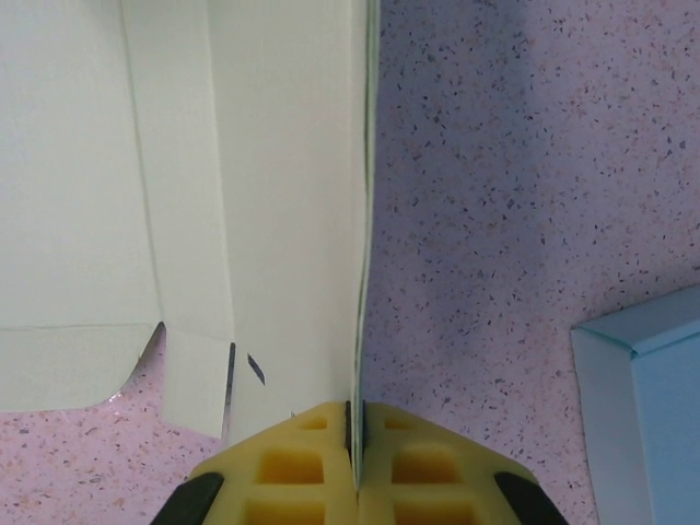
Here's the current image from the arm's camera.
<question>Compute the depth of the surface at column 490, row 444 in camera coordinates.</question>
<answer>about 24.5 cm</answer>
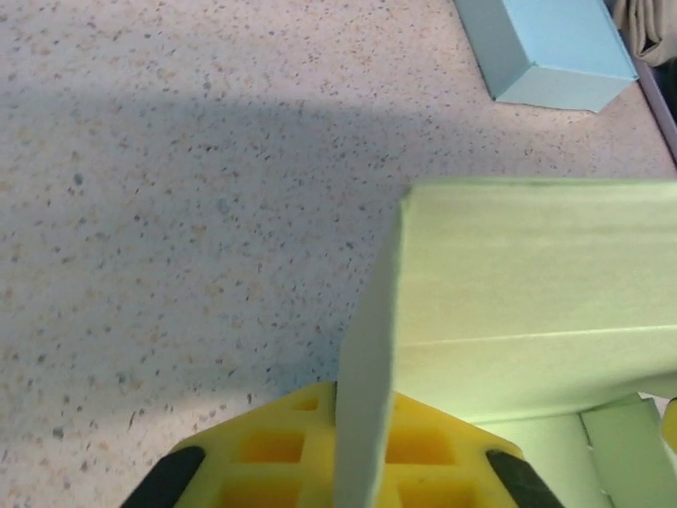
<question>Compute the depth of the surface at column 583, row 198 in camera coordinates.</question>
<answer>about 6.1 cm</answer>
